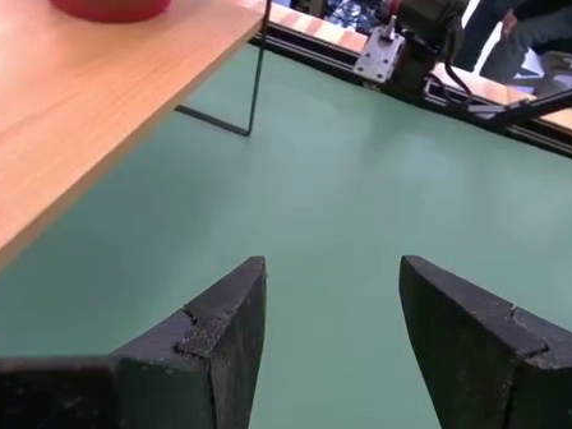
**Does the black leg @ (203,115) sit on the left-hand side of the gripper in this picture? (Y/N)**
Y

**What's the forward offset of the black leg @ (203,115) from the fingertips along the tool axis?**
Roughly 43.0 cm ahead of the tips.

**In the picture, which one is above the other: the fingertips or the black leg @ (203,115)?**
The black leg @ (203,115) appears above the fingertips in the picture.

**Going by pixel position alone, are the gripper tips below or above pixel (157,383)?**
The gripper tips appear above pixel (157,383) in the photo.

